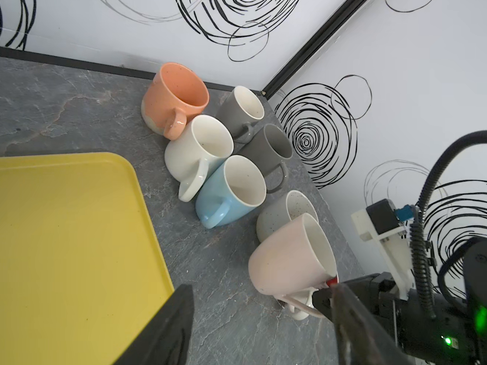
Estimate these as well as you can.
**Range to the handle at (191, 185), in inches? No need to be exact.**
14 inches

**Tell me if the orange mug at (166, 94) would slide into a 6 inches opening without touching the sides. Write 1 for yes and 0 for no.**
1

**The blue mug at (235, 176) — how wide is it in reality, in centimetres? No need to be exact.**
7 centimetres

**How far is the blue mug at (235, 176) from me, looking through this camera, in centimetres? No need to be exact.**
39 centimetres

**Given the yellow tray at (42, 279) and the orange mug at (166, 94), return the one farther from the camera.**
The orange mug

